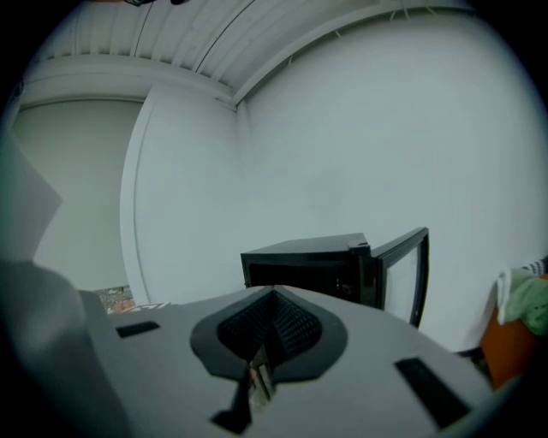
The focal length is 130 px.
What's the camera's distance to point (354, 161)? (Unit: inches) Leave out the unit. 27.0
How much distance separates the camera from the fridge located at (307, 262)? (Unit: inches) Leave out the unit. 11.6
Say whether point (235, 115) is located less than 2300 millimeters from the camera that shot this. yep
